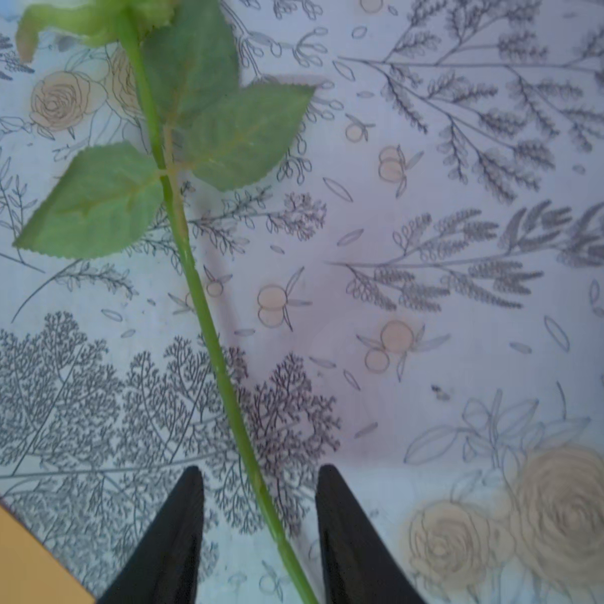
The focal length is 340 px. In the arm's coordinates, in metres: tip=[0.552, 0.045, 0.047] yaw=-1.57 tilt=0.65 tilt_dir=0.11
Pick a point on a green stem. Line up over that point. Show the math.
Green stem: at (126, 21)
Spot straight below the gripper: (261, 458)
Gap right in the picture ≈ -0.051 m
Gap up in the picture ≈ 0.155 m
Picture right, in the arm's axes = (cos(yaw), sin(yaw)) = (cos(-1.57), sin(-1.57)) = (0.001, -1.000)
Picture up, in the arm's axes = (-sin(yaw), cos(yaw)) = (1.000, 0.001)
Move = gap right * picture right + gap up * picture up = -0.051 * (0.001, -1.000) + 0.155 * (1.000, 0.001) = (0.155, 0.051) m
New position = tip + move = (0.552, 0.045) + (0.155, 0.051) = (0.707, 0.096) m
Length of the move = sqrt(0.155^2 + 0.051^2) = 0.163 m
Lined up already (within 0.02 m)? 0.163 >= 0.02, so no
